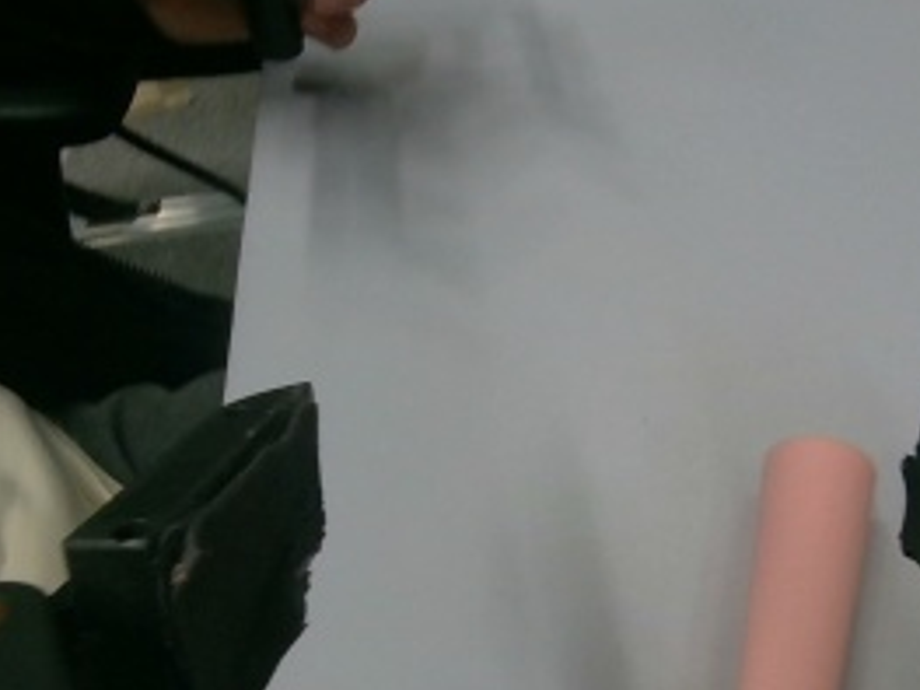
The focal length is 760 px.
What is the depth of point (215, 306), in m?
0.395
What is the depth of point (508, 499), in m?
0.235
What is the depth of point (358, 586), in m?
0.220
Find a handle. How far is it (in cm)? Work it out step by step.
Pixel: (802, 614)
Endpoints: (749, 620), (850, 634)
Size in the image = √((850 − 749)² + (634 − 620)²) = 102 px
Physical size ≈ 2.4 cm
Distance = focal length × physical size / size in the image = 760 × 2.4 / 102 = 17.9 cm
